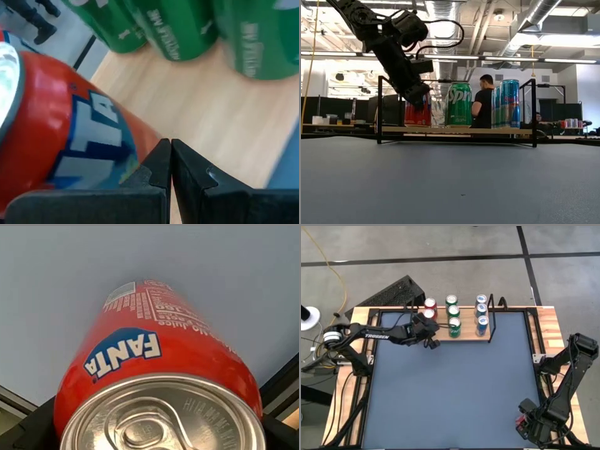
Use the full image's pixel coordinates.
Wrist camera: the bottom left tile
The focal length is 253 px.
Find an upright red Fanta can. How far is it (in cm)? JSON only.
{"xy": [158, 412], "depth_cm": 6.5}
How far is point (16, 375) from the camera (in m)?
0.211
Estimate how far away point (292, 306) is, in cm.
16.5
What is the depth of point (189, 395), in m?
0.063
